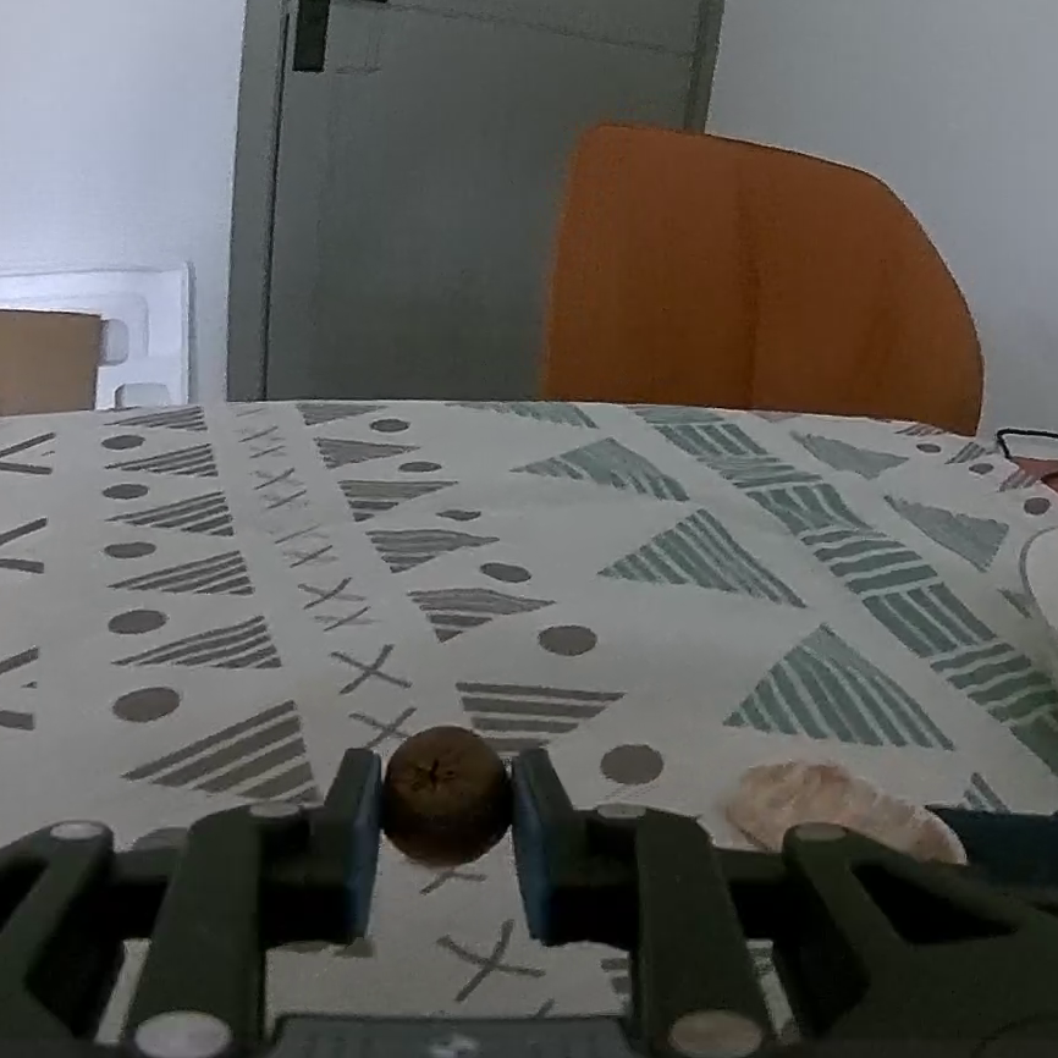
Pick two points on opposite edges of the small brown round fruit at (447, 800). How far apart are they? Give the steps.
Physical span ≈ 2.3 cm
Endpoints: (447, 726), (447, 868)
Span in pixels = 868 - 726 = 142 px
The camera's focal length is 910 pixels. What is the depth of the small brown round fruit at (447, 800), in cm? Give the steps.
Distance = focal length × physical span / span in pixels = 910 × 2.3 / 142 = 14.7 cm
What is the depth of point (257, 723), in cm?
23.7
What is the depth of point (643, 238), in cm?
68.8
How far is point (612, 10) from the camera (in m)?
1.464
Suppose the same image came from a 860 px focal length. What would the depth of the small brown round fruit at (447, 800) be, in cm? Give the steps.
Distance = focal length × physical span / span in pixels = 860 × 2.3 / 142 = 13.9 cm
